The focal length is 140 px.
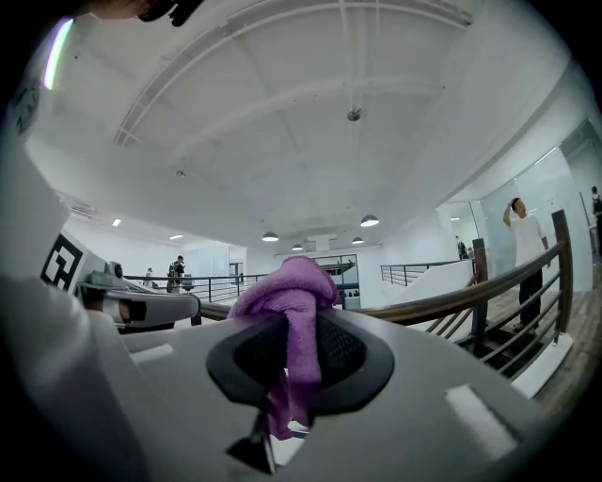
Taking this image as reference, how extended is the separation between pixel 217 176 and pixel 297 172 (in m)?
2.074

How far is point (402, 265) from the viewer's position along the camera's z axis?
423.6cm

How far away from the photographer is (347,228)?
21.807 ft

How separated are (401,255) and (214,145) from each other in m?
6.389

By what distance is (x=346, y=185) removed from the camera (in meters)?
3.952

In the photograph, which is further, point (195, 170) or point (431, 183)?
point (195, 170)

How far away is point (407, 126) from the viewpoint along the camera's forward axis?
1948mm

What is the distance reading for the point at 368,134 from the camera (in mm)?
2285

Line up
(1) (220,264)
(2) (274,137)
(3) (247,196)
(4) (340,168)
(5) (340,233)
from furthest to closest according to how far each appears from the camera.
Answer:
(5) (340,233) → (1) (220,264) → (3) (247,196) → (4) (340,168) → (2) (274,137)

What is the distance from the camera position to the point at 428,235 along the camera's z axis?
292.4 cm

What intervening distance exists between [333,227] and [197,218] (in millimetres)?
5435

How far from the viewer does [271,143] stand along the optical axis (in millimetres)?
2501

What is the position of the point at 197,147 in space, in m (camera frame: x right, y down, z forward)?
(-2.117, -1.743, 2.110)

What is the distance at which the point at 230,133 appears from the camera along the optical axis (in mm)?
2091

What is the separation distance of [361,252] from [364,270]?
37.99 inches

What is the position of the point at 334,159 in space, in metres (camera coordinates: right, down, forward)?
(0.683, -1.773, 3.014)

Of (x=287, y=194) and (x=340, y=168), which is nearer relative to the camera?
(x=340, y=168)
